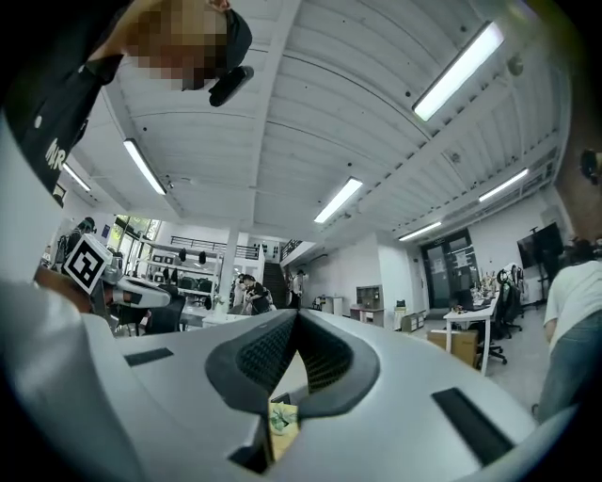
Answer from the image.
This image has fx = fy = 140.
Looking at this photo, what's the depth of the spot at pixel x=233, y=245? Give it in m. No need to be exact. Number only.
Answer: 3.5
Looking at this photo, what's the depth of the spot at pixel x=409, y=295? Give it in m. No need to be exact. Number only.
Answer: 3.8
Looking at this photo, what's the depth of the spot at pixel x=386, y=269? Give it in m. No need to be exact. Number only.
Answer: 3.7
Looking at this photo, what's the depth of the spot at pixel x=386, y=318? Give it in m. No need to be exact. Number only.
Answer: 3.2
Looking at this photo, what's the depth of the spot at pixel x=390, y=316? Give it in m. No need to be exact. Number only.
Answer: 3.2
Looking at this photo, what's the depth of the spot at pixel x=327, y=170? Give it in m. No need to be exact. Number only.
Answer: 2.1
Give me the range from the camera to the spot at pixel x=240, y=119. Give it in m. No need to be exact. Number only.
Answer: 1.3
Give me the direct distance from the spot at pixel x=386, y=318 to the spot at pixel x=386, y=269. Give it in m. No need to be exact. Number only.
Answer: 1.4
